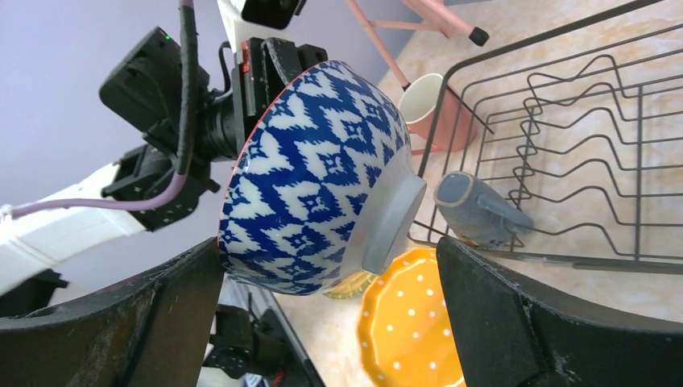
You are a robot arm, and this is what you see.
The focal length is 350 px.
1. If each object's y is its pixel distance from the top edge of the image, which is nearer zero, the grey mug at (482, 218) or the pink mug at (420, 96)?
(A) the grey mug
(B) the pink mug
B
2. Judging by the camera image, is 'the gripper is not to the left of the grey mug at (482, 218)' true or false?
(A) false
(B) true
A
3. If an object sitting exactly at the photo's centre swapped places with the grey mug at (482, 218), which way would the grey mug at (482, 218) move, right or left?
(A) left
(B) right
A
